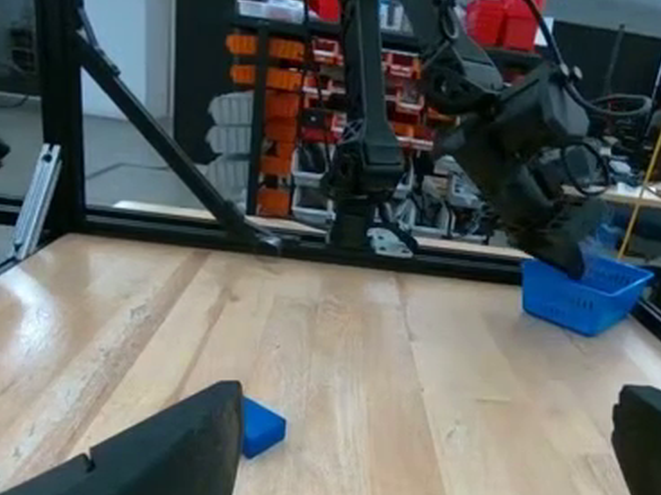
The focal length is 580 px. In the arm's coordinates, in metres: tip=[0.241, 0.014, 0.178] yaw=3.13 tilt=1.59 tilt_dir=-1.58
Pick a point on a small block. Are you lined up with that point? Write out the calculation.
Small block: pixel (264, 425)
Where the gripper would land if lowered straight down: below the image
Error right in the image ≈ -0.062 m
Error up in the image ≈ 0.238 m
Image right, in the arm's axes = (cos(yaw), sin(yaw)) = (cos(3.13), sin(3.13)) = (-1.000, 0.012)
Image up, in the arm's axes = (-sin(yaw), cos(yaw)) = (-0.012, -1.000)
Move = error right × image right + error up × image up = -0.062 × (-1.000, 0.012) + 0.238 × (-0.012, -1.000) = (0.059, -0.239) m
Target = tip + move = (0.241, 0.014) + (0.059, -0.239) = (0.300, -0.225) m
Length of the move = √(0.059² + (-0.239)²) = 0.246 m
Lined up (within 0.02 m)? 0.246 ≥ 0.02, so no
